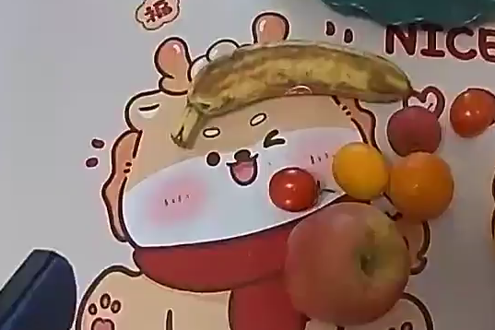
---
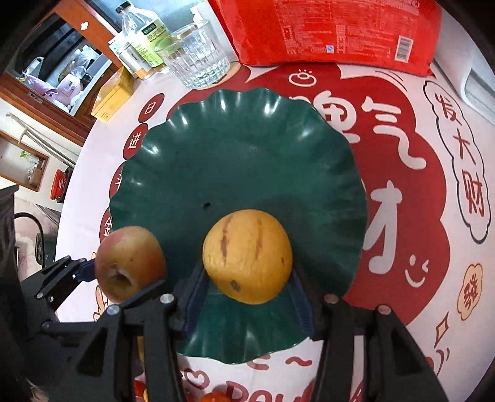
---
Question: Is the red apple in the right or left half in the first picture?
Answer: Right.

